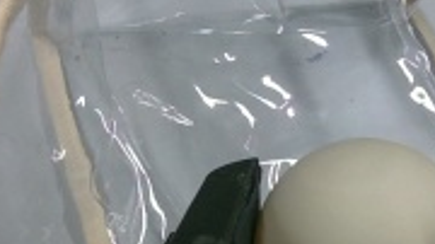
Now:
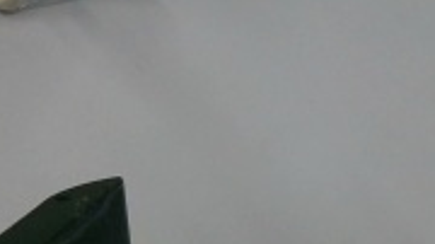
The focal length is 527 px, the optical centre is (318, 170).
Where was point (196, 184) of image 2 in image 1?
out of view
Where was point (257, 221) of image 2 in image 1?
out of view
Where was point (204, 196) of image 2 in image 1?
out of view
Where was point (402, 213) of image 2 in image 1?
out of view
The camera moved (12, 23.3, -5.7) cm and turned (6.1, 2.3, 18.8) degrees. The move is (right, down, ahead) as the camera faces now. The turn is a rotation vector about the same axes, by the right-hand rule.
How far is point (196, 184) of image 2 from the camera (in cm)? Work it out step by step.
Same point in image 1: out of view, so can't triangulate
Estimated depth: about 23.7 cm
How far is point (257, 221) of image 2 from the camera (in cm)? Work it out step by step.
Same point in image 1: out of view, so can't triangulate
Estimated depth: about 23.1 cm
